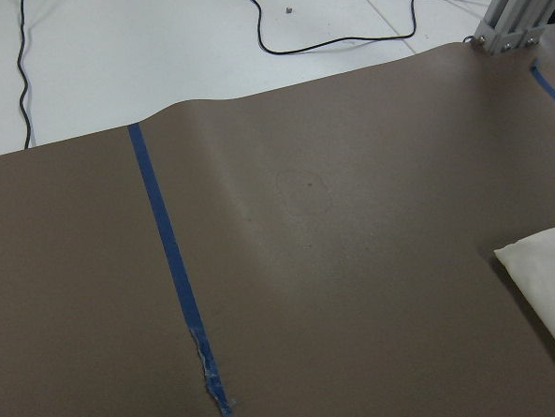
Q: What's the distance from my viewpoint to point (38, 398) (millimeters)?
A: Its depth is about 259 mm.
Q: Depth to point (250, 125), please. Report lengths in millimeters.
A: 393 mm or so.
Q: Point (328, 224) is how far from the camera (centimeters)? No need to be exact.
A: The camera is 34 cm from point (328, 224).
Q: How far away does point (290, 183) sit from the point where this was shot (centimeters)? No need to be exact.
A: Depth: 36 cm.
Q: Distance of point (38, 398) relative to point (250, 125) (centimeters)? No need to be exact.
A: About 26 cm.
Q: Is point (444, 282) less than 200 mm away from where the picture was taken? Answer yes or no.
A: no
